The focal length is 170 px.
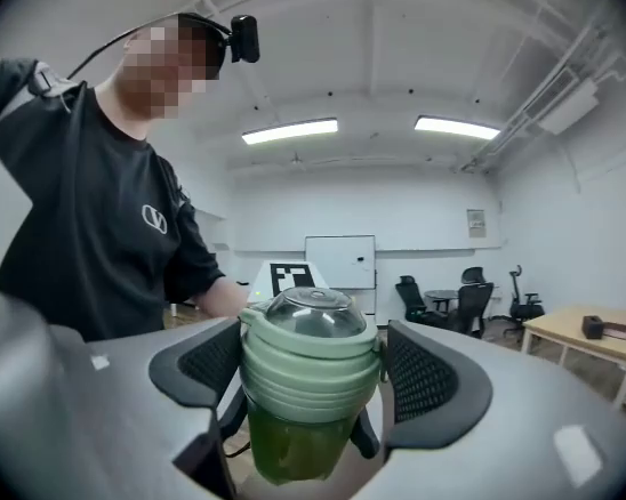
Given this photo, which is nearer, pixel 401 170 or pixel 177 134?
pixel 177 134

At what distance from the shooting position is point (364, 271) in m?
2.935

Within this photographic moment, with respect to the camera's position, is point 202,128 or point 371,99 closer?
point 371,99

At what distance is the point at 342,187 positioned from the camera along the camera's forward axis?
3.271 metres

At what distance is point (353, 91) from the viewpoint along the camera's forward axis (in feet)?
5.731

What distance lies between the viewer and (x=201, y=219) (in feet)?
10.740

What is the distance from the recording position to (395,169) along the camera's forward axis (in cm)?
305.8

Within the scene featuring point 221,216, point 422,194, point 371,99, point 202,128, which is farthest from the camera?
point 221,216

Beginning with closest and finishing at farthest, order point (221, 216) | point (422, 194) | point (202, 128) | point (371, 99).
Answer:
point (371, 99)
point (202, 128)
point (422, 194)
point (221, 216)

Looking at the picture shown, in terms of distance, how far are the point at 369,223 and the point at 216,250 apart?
3.439 meters

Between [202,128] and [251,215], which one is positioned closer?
[202,128]

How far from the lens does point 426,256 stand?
2936 mm

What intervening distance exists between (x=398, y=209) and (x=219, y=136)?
362.8 cm

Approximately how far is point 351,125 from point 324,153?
0.820 metres

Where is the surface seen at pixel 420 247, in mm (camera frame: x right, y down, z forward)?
(2030, -34, 2926)

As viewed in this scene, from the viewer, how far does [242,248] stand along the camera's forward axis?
11.955 ft

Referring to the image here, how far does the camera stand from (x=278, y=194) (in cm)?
353.6

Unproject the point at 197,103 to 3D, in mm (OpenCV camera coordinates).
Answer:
(-1799, -2224, 1805)

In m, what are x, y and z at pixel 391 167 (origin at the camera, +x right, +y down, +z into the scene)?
(1.592, -1.666, 3.078)

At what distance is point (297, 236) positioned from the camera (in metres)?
3.407

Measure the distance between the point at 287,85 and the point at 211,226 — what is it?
3172 millimetres

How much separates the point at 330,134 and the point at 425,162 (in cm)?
198.8

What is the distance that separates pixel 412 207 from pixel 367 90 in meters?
2.183
